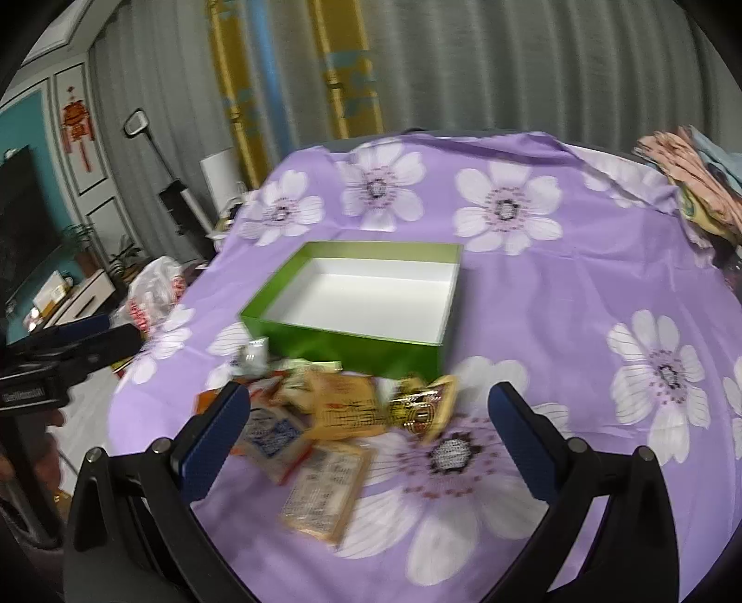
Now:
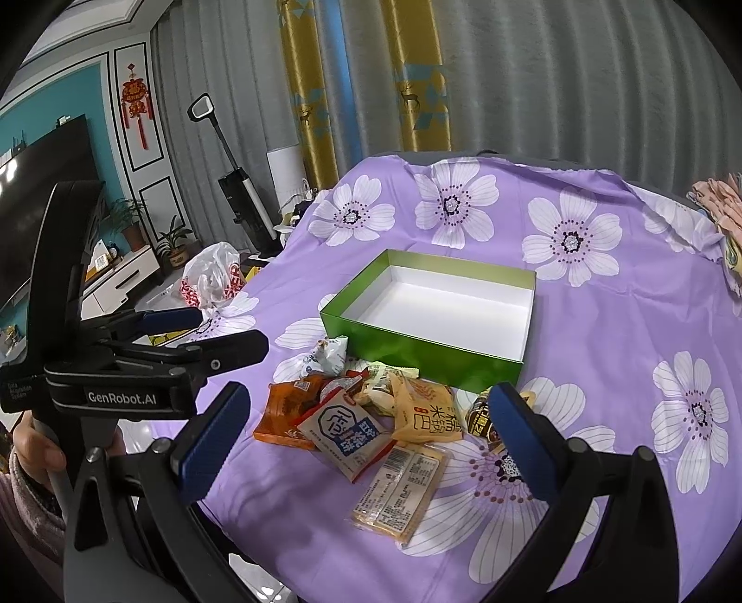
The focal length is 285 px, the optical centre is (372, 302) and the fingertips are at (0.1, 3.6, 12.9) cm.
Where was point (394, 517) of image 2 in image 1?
[320, 519]
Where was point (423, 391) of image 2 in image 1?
[338, 385]
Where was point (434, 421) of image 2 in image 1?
[350, 416]
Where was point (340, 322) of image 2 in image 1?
[259, 323]
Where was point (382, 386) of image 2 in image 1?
[300, 384]
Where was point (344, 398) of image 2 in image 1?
[262, 400]
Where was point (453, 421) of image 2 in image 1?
[374, 414]
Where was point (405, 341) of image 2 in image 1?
[320, 335]
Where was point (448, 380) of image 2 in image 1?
[373, 370]
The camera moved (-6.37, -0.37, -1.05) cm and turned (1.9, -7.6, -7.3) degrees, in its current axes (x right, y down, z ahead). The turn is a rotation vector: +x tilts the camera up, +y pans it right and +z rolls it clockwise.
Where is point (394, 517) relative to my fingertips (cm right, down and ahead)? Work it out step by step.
In image 1: (320, 519)
Lens distortion: too large to triangulate
Estimated depth ≈ 20.1 cm
Right of the camera ≈ 1.9 cm
Down from the camera ≈ 19.1 cm
From the fingertips = (right, down, depth) − fingertips = (1.9, 19.1, 20.1) − (0.1, 3.6, 12.9) = (1.8, 15.5, 7.2) cm
Between the fingers? no
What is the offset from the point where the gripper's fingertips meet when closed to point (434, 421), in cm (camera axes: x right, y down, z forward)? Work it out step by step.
In image 1: (350, 416)
Lens distortion: too large to triangulate
Estimated depth ≈ 26.4 cm
Right of the camera ≈ 6.2 cm
Down from the camera ≈ 11.9 cm
From the fingertips = (right, down, depth) − fingertips = (6.2, 11.9, 26.4) − (0.1, 3.6, 12.9) = (6.1, 8.3, 13.5) cm
Between the fingers? no
